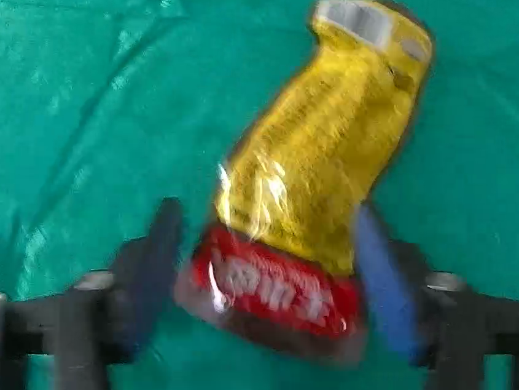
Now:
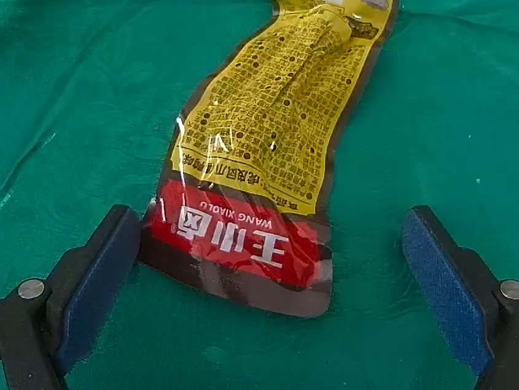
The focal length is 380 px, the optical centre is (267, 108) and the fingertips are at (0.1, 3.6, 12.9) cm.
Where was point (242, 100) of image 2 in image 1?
[291, 154]
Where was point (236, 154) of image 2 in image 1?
[287, 215]
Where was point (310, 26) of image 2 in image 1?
[357, 76]
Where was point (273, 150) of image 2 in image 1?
[322, 211]
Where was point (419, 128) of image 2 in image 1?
[447, 189]
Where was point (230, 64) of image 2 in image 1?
[277, 108]
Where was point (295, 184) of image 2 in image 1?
[338, 244]
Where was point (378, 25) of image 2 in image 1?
[417, 79]
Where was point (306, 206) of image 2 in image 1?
[346, 264]
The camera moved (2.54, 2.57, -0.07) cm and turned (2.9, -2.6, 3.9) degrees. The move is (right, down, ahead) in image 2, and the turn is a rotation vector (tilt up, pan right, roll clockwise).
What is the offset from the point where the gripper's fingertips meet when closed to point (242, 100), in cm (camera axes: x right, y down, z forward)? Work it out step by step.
In image 1: (291, 154)
Lens distortion: small
Without the rotation = (291, 154) rotated by (-2.9, 2.6, -3.9) degrees = (312, 172)
Disparity in y = 172 − 100 = 72 px
Pixels from centre = 172 − 108 = 64 px
Depth = (focal length × move down − pixels from centre × move ahead) ÷ disparity = (380 × 2.57 − 64 × (-0.07)) ÷ 72 = (976.6 − (-4.48)) ÷ 72 = 981.08 ÷ 72 = 13.6 cm
Right of the camera = (x − centre x) × depth ÷ focal length = (242 − 267) × 13.6 ÷ 380 = -0.9 cm
Down from the camera = (y − centre y) × depth ÷ focal length = (100 − 108) × 13.6 ÷ 380 = -0.3 cm
From the fingertips = (right, down, depth) − fingertips = (-0.9, -0.3, 13.6) − (0.1, 3.6, 12.9) = (-1.0, -3.9, 0.7) cm
Would closing now pinch that exact spot? no
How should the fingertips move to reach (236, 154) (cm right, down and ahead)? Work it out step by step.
In image 1: (287, 215)
Lens distortion: small
Without the rotation = (287, 215) rotated by (-2.9, 2.6, -3.9) degrees = (313, 234)
Disparity in y = 234 − 154 = 80 px
Pixels from centre = 234 − 108 = 126 px
Depth = (focal length × move down − pixels from centre × move ahead) ÷ disparity = (380 × 2.57 − 126 × (-0.07)) ÷ 80 = (976.6 − (-8.82)) ÷ 80 = 985.42 ÷ 80 = 12.3 cm
Right of the camera = (x − centre x) × depth ÷ focal length = (236 − 267) × 12.3 ÷ 380 = -1.0 cm
Down from the camera = (y − centre y) × depth ÷ focal length = (154 − 108) × 12.3 ÷ 380 = 1.5 cm
From the fingertips = (right, down, depth) − fingertips = (-1.0, 1.5, 12.3) − (0.1, 3.6, 12.9) = (-1.1, -2.1, -0.6) cm
Would closing now pinch that exact spot? no
